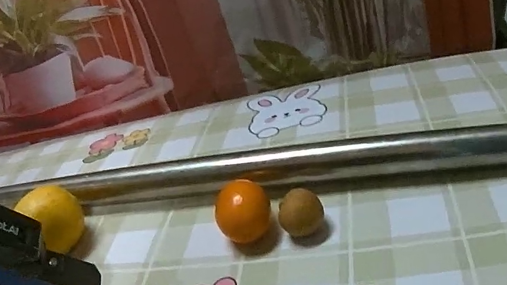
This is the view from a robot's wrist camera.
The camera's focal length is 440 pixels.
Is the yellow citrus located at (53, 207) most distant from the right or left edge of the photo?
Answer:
right
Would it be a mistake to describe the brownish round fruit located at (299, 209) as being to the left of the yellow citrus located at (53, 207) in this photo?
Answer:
yes
